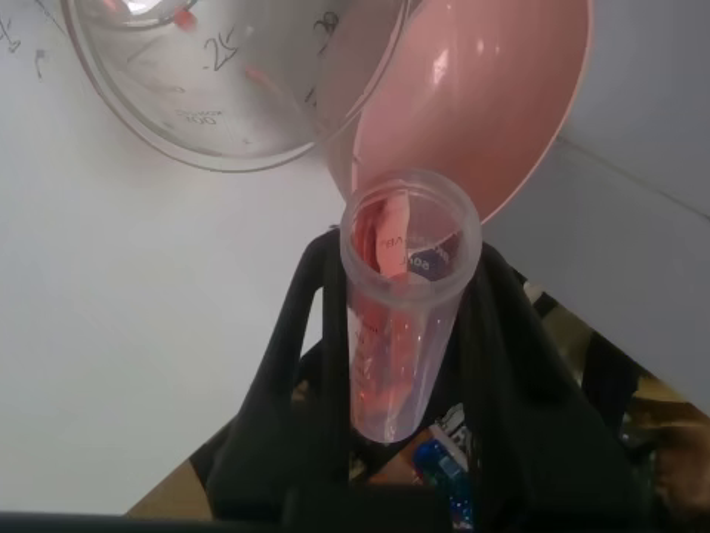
How far into the scene is the point at (x=623, y=144), counting from the camera? No need to be exact. Reply in plain English. It's 15 in away.
Are the camera and the point at (x=280, y=415) separated by more than 6 in? No.
Which one is more distant from the lens: the point at (x=71, y=145) or the point at (x=531, y=252)? Reply in plain English. The point at (x=531, y=252) is the farther one.
Quick one: depth of the point at (x=416, y=59)? No need to be exact. Reply in plain English. Around 10 in.
Camera-to-point at (x=244, y=326) range? No need to be exact. Reply in plain English. Approximately 13 in.
